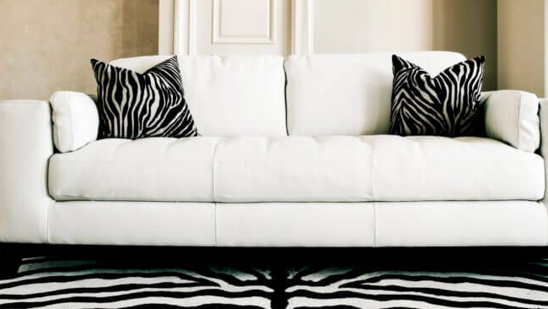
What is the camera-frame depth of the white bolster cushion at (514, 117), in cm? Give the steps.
Edge pixels: (519, 90), (519, 150)
Real size across the line of sight ≈ 20.0 cm
Size in pixels = 150 − 90 = 60 px
Focal length ≈ 500 px
Distance from the camera = focal length × real size ÷ size in pixels = 500 × 20.0 ÷ 60 = 166.7 cm
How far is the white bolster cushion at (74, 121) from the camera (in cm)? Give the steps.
Edge pixels: (71, 91), (71, 151)
Real size across the line of sight ≈ 20.7 cm
Size in pixels = 151 − 91 = 60 px
Distance from the camera = focal length × real size ÷ size in pixels = 500 × 20.7 ÷ 60 = 172.5 cm
